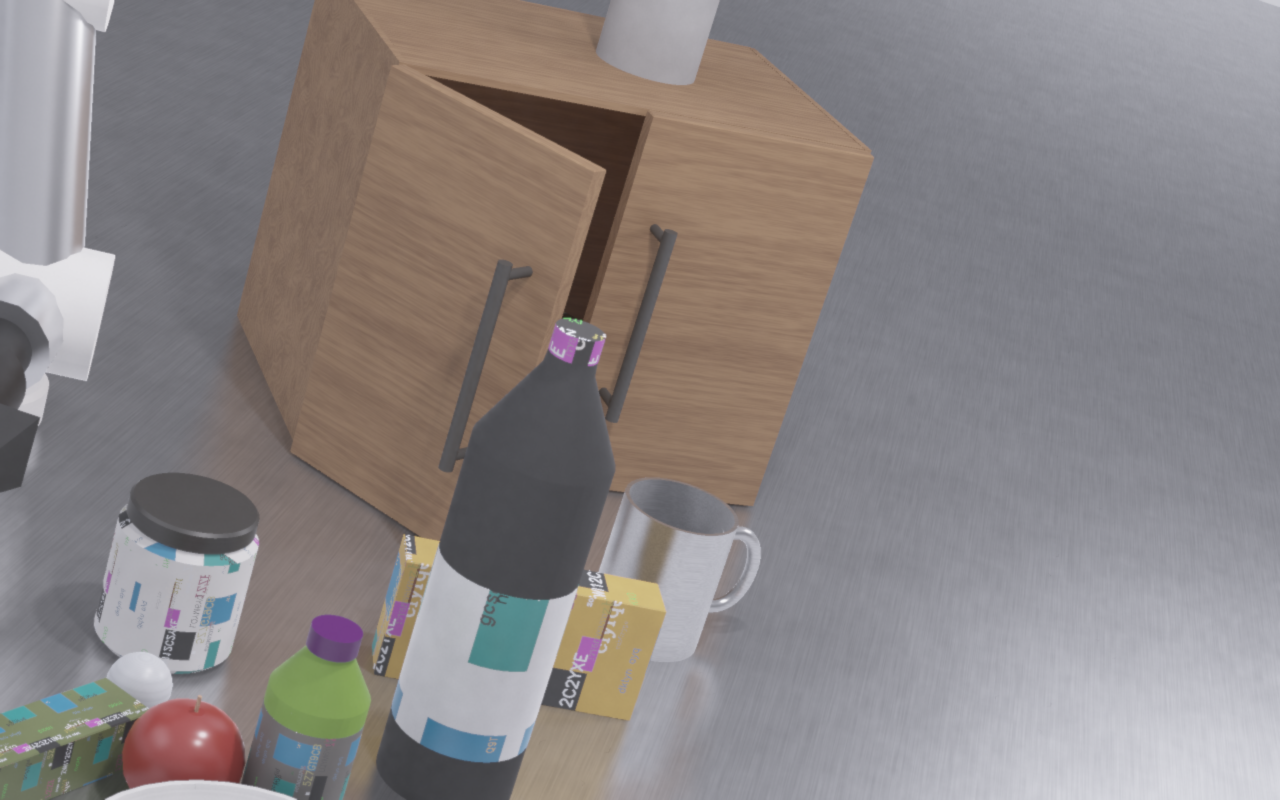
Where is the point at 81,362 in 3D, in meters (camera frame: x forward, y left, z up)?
(1.522, 0.363, 0.024)

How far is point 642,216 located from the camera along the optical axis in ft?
5.980

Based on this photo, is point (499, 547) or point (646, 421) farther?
point (646, 421)

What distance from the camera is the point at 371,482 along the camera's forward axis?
1.774 metres

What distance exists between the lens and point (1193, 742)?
1.825m

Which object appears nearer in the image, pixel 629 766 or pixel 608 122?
pixel 629 766

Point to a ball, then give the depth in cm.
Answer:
(142, 677), 140.6 cm

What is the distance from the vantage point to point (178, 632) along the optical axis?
57.67 inches

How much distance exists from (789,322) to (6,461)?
0.742 meters

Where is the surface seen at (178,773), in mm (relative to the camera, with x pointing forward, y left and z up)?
(1311, 258, -209)

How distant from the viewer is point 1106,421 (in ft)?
8.085

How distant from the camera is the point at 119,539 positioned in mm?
1464

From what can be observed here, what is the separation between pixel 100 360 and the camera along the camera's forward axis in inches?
73.86

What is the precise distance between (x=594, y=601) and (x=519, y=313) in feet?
0.759

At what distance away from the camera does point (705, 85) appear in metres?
1.919

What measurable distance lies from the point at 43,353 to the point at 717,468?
654 millimetres

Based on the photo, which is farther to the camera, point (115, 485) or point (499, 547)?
point (115, 485)

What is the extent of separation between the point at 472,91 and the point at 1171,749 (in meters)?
0.800
